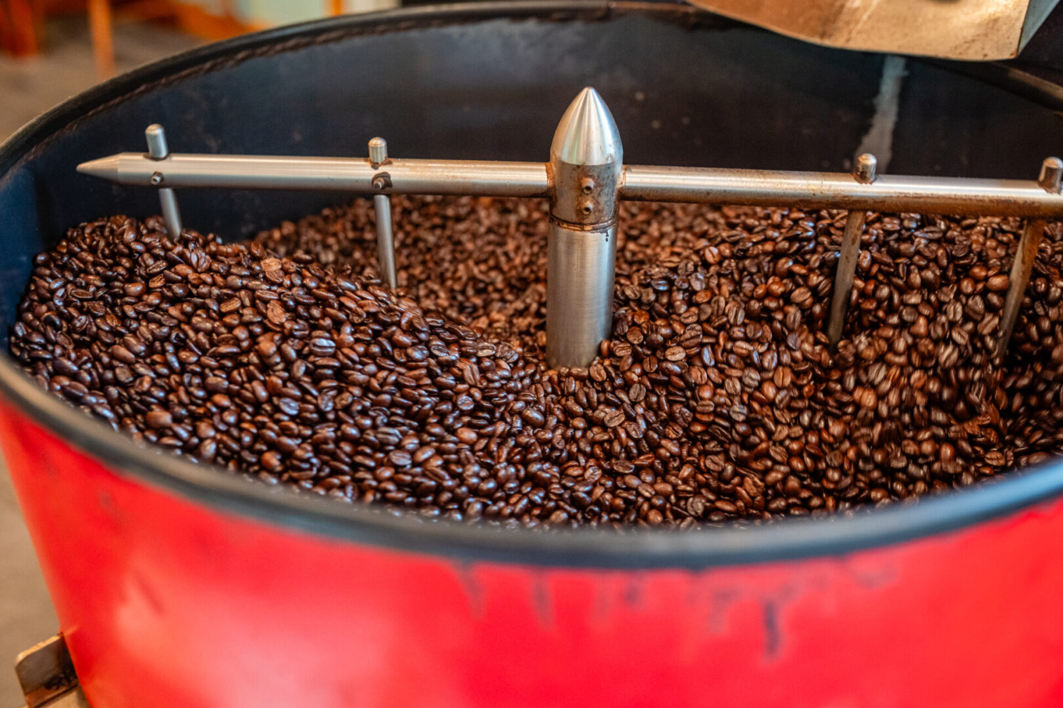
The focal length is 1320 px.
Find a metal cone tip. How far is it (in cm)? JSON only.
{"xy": [587, 133], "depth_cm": 67.3}
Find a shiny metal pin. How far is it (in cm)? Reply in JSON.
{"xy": [848, 254], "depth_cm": 70.6}
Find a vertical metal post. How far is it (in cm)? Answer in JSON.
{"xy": [583, 231], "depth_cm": 69.5}
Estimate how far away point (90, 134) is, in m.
0.747
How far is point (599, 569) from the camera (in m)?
0.476
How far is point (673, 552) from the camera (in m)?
0.473
